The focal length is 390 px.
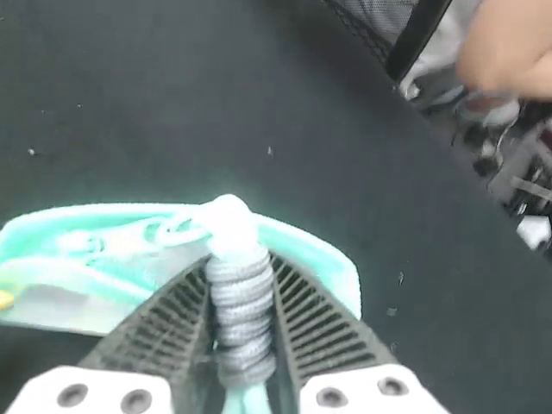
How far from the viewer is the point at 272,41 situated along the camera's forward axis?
0.452 metres

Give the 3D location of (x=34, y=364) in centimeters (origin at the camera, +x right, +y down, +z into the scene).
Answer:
(-17.3, 11.9, 28.7)

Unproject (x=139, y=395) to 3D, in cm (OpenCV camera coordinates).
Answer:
(-2.4, 3.6, 7.3)

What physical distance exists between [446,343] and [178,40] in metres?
0.409

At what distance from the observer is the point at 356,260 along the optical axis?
0.382 metres

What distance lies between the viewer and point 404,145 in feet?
1.467

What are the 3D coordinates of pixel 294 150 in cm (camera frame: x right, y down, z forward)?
(2.5, -5.4, 40.8)

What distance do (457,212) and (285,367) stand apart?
1.318 feet

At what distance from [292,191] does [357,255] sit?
9.0 cm

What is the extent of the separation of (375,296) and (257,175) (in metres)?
0.163

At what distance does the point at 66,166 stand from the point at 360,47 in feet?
1.173

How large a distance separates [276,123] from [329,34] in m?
0.150

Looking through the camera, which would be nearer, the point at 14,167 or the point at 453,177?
the point at 14,167

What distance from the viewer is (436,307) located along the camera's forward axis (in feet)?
1.272

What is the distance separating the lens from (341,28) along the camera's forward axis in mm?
485

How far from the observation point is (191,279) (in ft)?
0.361

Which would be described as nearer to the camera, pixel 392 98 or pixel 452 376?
pixel 452 376

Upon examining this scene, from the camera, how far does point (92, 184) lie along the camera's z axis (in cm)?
34.3

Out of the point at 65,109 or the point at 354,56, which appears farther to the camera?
the point at 354,56

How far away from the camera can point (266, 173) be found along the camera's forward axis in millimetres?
391

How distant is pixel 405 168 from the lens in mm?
437
